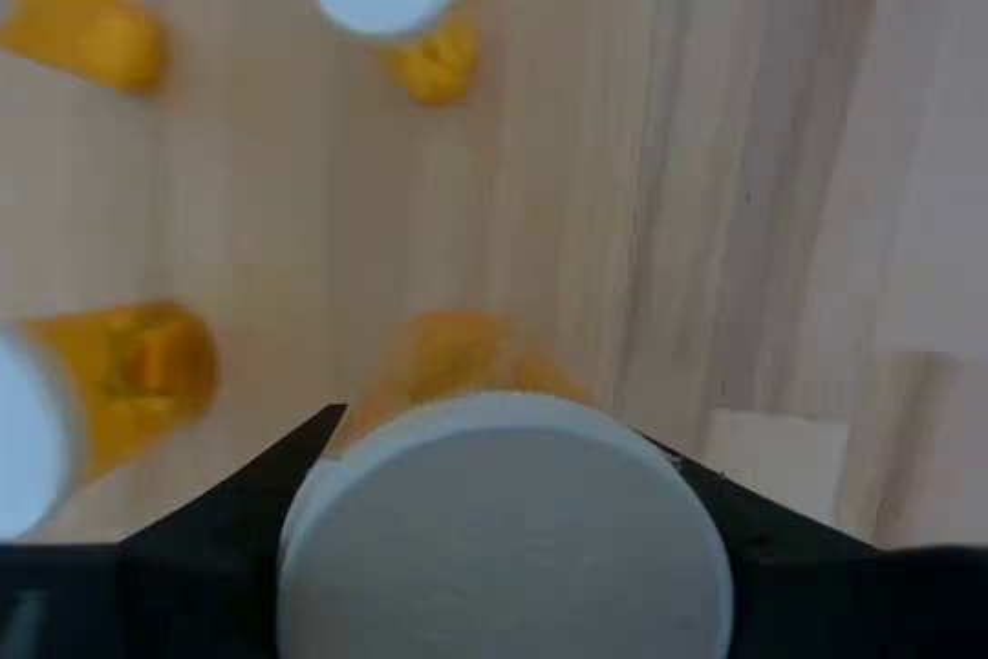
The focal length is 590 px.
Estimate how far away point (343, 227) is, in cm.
16.7
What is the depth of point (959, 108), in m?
0.141
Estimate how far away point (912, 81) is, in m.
0.141
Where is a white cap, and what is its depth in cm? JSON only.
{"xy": [509, 522], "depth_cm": 5.7}
